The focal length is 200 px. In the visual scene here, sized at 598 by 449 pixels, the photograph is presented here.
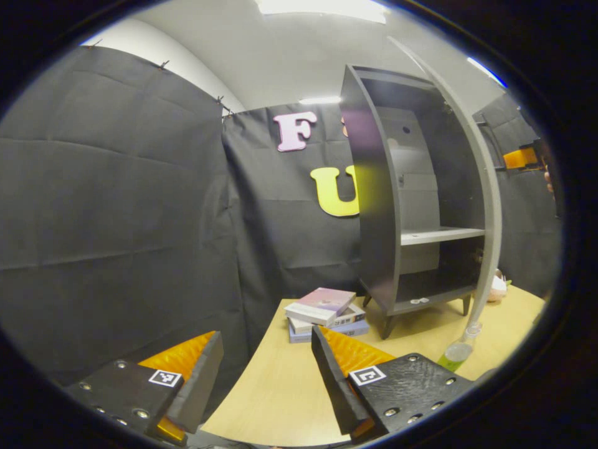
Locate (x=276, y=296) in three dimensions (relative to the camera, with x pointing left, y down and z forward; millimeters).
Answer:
(120, 478, 1091)

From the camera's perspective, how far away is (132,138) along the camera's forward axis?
480 millimetres

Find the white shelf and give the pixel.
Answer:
(440,235)

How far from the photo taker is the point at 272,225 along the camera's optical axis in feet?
3.66

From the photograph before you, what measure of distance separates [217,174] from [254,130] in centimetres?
48.6

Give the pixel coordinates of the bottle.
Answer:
(458,348)

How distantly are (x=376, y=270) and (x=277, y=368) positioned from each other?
0.45 meters

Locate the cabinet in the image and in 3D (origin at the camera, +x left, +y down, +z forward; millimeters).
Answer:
[370, 206], at (-251, -71, 655)

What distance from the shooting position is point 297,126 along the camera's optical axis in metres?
1.24

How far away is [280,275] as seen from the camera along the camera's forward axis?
109.1 cm

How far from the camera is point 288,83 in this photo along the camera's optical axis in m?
2.37

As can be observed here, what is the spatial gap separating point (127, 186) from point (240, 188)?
0.72m

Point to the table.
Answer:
(275, 387)

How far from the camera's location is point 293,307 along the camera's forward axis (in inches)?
25.62

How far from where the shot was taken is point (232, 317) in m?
0.96

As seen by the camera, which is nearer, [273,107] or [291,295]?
[291,295]

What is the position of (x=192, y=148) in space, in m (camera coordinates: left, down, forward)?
(0.540, -0.465, 0.863)

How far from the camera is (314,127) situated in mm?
1224

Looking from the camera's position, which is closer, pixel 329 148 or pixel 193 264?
pixel 193 264

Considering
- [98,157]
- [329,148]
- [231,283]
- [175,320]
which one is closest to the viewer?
[98,157]

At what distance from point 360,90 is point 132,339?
1.20m
